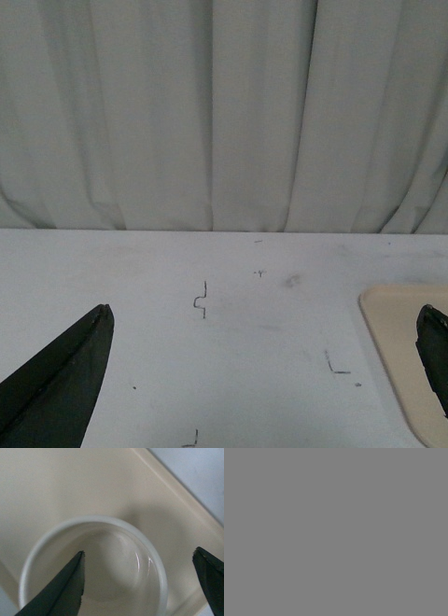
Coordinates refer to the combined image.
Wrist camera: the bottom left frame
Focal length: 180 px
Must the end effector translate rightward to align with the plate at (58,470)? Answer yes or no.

no

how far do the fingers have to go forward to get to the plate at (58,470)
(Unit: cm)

about 14.7 centimetres

